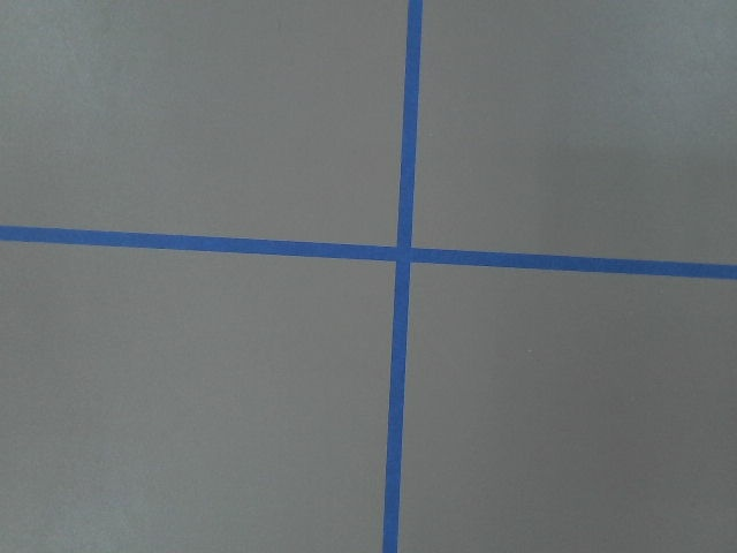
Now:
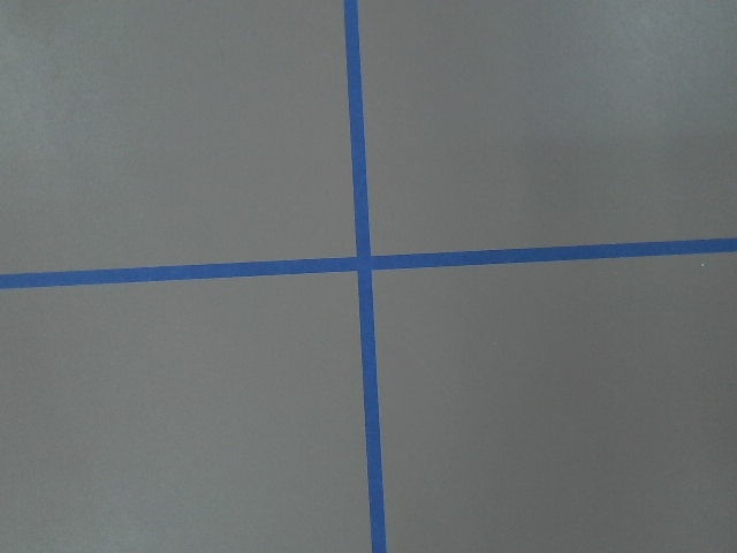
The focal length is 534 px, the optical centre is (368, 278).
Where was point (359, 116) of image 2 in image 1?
[414, 102]
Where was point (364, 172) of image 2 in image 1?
[413, 160]
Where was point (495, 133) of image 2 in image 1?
[553, 133]
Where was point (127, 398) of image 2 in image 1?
[148, 366]
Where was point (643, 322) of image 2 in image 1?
[683, 344]
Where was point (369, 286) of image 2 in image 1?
[406, 278]
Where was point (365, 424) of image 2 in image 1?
[388, 419]
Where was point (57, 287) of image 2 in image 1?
[87, 246]
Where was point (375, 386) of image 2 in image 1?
[403, 381]
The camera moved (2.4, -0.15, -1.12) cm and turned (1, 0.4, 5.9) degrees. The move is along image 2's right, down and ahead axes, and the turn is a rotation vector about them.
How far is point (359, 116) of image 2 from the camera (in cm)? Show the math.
Same point in image 1: (414, 102)
Lens distortion: small
Without the rotation = (414, 102) rotated by (-1, -0.4, -5.9) degrees = (392, 109)
Parallax in x = 392 - 359 = 33 px
Pixels from centre = 392 - 368 = 24 px
Depth = (focal length * move right - pixels from centre * move ahead) / parallax = (534 * 2.4 - 24 * (-1.12)) / 33 = (1281.6 - (-26.88)) / 33 = 1308.48 / 33 = 39.7 cm
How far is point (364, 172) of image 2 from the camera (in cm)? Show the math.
Same point in image 1: (413, 160)
Lens distortion: small
Without the rotation = (413, 160) rotated by (-1, -0.4, -5.9) degrees = (397, 166)
Parallax in x = 397 - 364 = 33 px
Pixels from centre = 397 - 368 = 29 px
Depth = (focal length * move right - pixels from centre * move ahead) / parallax = (534 * 2.4 - 29 * (-1.12)) / 33 = (1281.6 - (-32.48)) / 33 = 1314.08 / 33 = 39.8 cm
